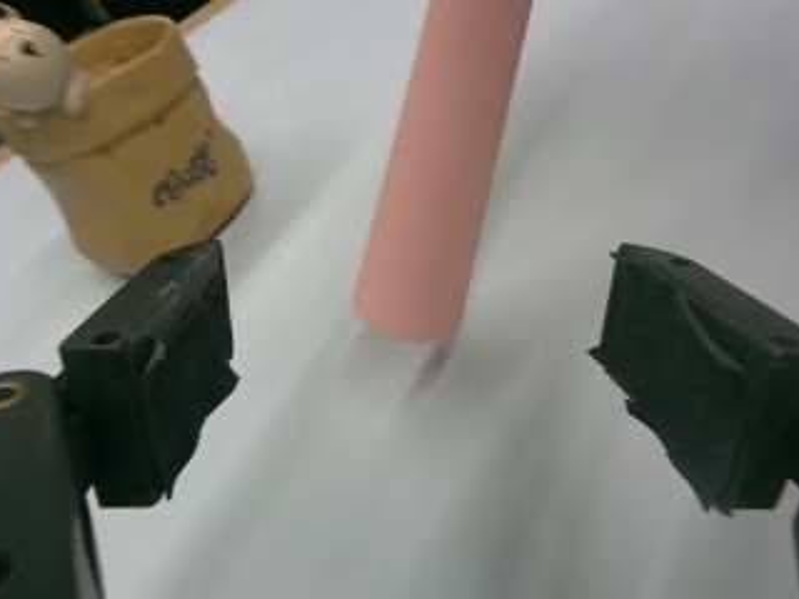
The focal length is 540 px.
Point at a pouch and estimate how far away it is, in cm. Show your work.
Position in the image: (143, 150)
Edge pixels: (35, 173), (187, 47)
Apparent span = √((187 - 35)² + (173 - 47)²) = 197 px
True span ≈ 7.5 cm
Depth = focal length × true span / apparent span = 540 × 7.5 / 197 = 20.6 cm
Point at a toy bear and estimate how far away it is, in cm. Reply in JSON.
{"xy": [18, 66], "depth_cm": 16.4}
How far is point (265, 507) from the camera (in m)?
0.15
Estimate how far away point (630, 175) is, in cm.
20.4
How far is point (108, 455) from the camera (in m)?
0.08
